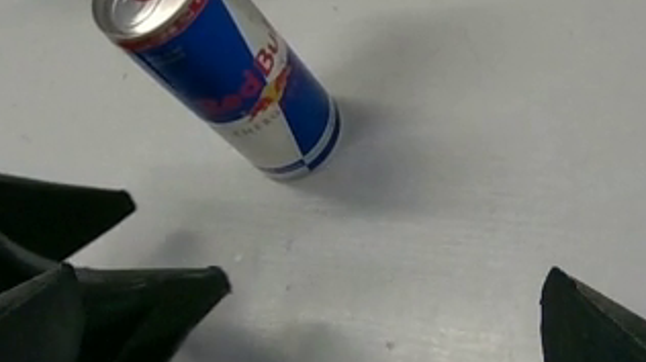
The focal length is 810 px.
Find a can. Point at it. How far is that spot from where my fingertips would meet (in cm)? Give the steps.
Where the fingertips would meet: at (307, 296), depth ≈ 14.9 cm
Can: at (166, 1), depth ≈ 30.0 cm
Ahead = object depth - fingertip depth = 30.0 - 14.9 = 15.1 cm
Right of the fingertips ≈ -5.8 cm
Down from the fingertips ≈ -9.1 cm
Total distance = sqrt(ahead^2 + right^2 + down^2) = sqrt(15.1^2 + (-5.8)^2 + (-9.1)^2) = 18.6 cm
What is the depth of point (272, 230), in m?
0.401
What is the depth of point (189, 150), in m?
0.445
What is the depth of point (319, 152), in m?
0.395
